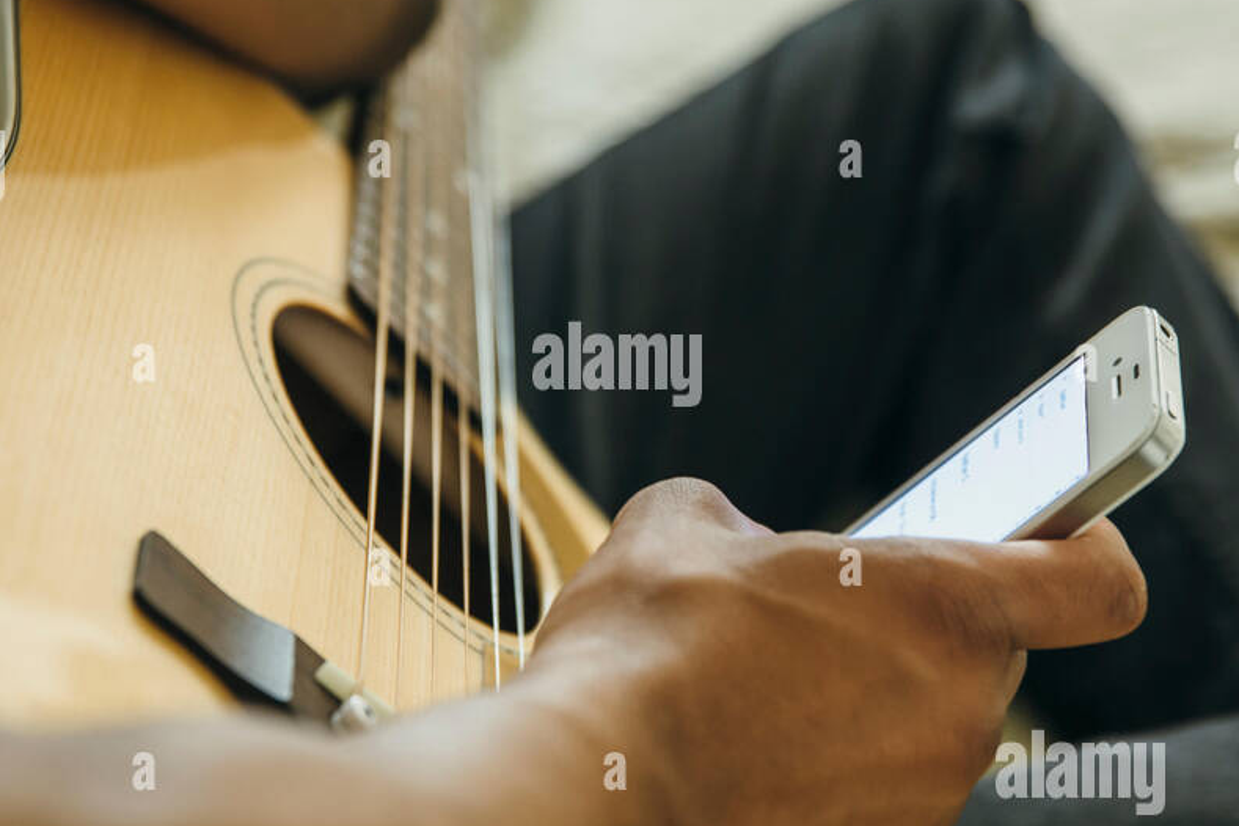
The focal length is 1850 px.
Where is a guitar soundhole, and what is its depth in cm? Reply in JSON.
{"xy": [343, 448], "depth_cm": 49.1}
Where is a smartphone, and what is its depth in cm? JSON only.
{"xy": [1052, 446], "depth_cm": 42.1}
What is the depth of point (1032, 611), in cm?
40.6
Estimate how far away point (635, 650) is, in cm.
38.1
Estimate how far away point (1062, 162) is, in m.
0.674
